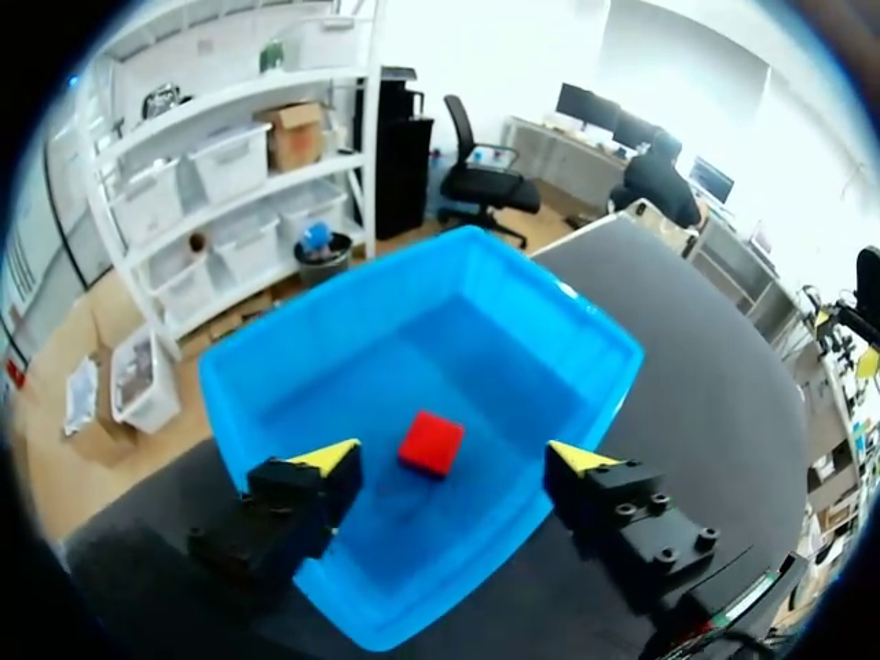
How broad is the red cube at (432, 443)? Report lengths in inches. about 1.1 inches
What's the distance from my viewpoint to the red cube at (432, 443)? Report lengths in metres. about 0.152 metres
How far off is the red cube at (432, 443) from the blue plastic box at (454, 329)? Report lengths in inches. about 4.5 inches
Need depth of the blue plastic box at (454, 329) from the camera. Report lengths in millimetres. about 245 millimetres
